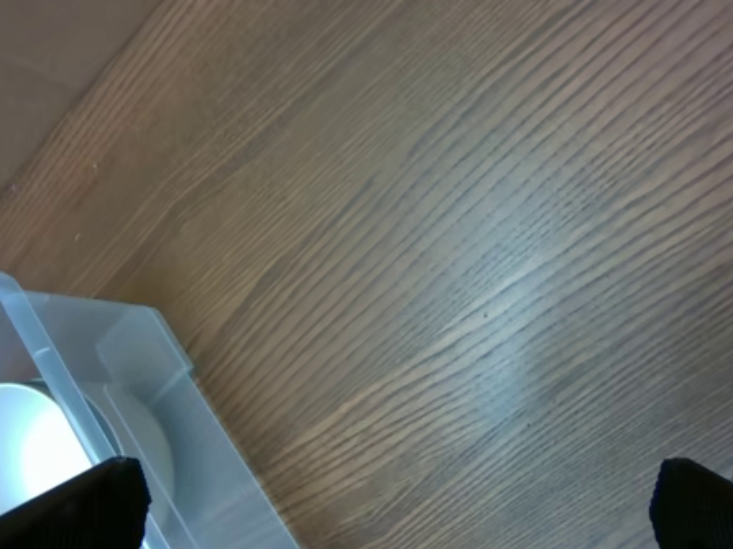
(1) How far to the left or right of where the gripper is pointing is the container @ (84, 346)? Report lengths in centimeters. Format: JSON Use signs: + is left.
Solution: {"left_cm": 21.3}
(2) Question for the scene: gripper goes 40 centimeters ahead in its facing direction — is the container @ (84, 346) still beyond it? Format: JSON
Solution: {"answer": false}
